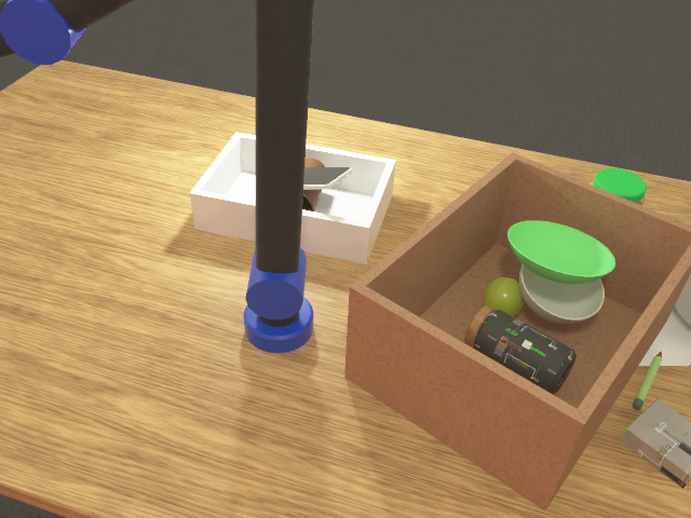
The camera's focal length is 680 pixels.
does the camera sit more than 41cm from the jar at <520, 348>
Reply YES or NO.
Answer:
YES
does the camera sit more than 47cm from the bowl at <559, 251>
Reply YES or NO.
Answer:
YES
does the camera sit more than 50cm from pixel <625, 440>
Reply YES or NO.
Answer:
YES
